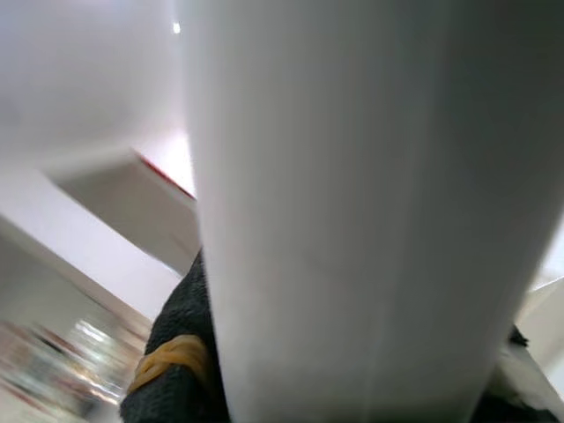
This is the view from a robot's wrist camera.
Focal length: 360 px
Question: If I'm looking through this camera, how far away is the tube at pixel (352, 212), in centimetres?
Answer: Depth: 5.0 centimetres.

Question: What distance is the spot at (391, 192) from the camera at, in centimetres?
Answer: I'd say 4.8 centimetres.

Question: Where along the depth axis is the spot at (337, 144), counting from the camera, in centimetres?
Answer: Estimated at 4.7 centimetres.

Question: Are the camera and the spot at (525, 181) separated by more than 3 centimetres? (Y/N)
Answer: Y

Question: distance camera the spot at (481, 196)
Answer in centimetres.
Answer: Roughly 4.8 centimetres from the viewpoint.

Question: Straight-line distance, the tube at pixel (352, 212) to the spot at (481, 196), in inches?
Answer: Just about 0.7 inches.

